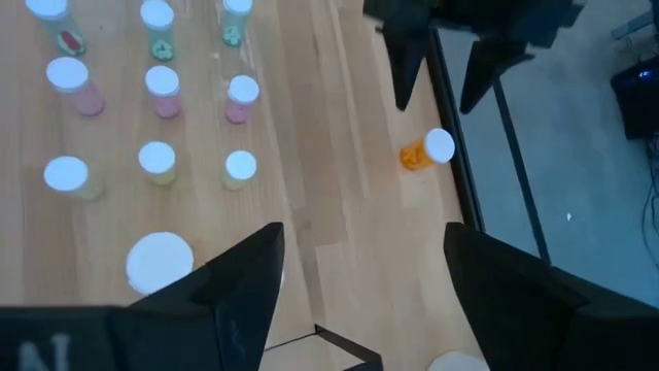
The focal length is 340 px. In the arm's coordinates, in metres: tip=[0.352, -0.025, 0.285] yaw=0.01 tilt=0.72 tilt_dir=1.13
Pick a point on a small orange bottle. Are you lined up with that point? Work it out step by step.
Small orange bottle: at (430, 150)
Spot straight below the gripper: (244, 269)
Gap right in the image ≈ 0.215 m
Gap up in the image ≈ 0.148 m
Image right, in the arm's axes = (cos(yaw), sin(yaw)) = (cos(0.01), sin(0.01)) = (1.000, 0.010)
Image up, in the arm's axes = (-sin(yaw), cos(yaw)) = (-0.010, 1.000)
Move = gap right × image right + gap up × image up = 0.215 × (1.000, 0.010) + 0.148 × (-0.010, 1.000) = (0.214, 0.150) m
Goal = tip + move = (0.352, -0.025) + (0.214, 0.150) = (0.566, 0.125) m
Distance to move = √(0.214² + 0.150²) = 0.261 m
Lined up (within 0.02 m)? 0.261 ≥ 0.02, so no
